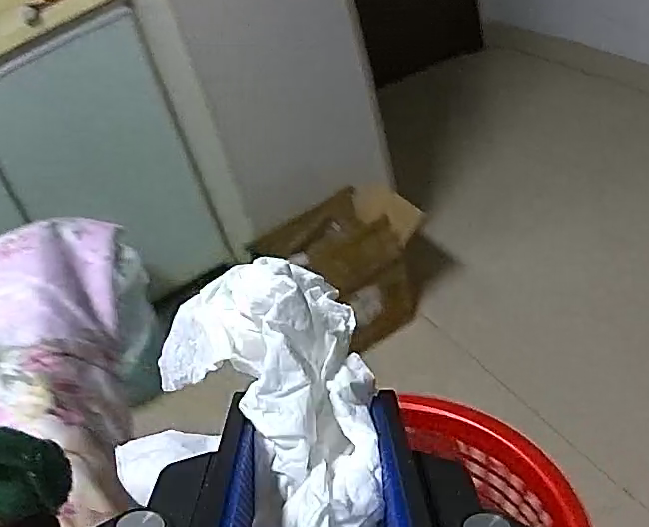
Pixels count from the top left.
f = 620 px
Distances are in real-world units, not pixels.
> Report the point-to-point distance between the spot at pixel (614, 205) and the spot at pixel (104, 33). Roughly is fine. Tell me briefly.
Approximately 1.2 m.
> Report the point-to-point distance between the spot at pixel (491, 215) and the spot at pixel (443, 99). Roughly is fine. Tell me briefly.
Approximately 0.7 m.
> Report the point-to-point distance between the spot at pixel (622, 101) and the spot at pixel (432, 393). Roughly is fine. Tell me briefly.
Approximately 1.2 m.
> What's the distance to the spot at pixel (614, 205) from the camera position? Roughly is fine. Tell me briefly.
Close to 1.4 m.
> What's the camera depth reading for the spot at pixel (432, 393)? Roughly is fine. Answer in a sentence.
I'd say 1.1 m.
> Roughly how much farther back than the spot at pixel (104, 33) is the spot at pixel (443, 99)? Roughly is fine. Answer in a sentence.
The spot at pixel (443, 99) is farther by 0.9 m.
